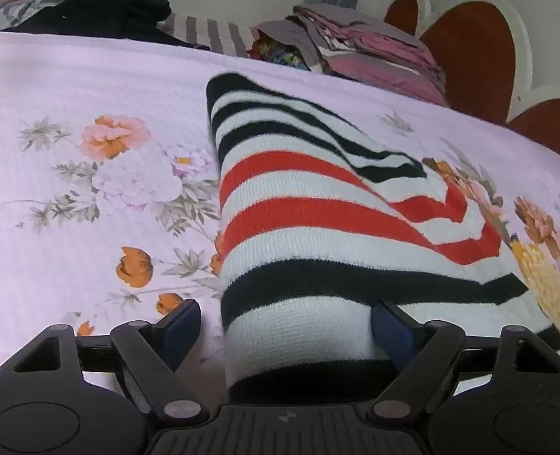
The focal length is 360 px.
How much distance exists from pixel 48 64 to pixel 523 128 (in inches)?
48.46

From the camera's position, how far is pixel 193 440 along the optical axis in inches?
2.04

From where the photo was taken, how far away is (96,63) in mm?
333

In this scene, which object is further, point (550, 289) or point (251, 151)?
point (550, 289)

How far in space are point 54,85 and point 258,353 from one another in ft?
1.079

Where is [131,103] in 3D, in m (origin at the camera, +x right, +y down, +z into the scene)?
(-0.139, -0.115, 0.299)

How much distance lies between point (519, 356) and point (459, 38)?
150.0 centimetres

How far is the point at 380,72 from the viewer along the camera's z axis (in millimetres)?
891

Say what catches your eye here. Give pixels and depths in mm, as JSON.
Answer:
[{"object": "bed", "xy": [25, 81], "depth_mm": 275}, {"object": "striped knit", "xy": [311, 214], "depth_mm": 165}]

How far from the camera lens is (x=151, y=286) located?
185mm

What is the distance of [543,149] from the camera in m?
0.646

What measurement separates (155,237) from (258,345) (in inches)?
4.42

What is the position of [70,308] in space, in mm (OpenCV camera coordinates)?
(-108, 42, 158)

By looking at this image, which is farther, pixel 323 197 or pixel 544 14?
pixel 544 14

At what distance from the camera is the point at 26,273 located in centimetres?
16.0

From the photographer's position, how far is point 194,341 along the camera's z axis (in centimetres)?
13.3

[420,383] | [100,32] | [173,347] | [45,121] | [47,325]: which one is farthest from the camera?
[100,32]

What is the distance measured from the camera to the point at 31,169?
20.9cm
